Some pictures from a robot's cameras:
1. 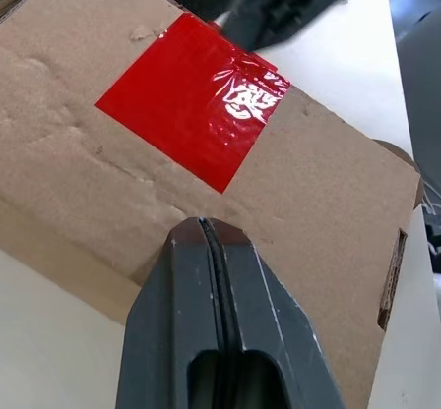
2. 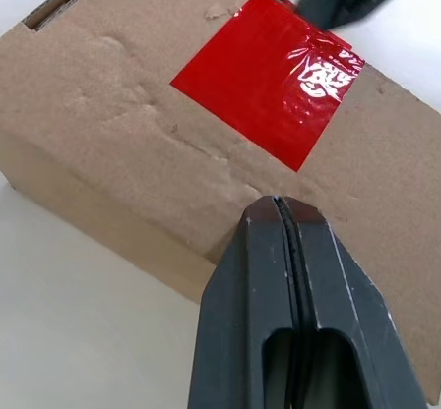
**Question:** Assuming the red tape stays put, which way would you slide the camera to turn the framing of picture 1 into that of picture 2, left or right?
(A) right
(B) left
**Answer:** (B) left

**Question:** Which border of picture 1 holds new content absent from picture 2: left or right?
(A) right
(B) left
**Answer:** (A) right

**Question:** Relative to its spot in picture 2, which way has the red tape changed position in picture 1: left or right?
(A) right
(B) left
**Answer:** (B) left

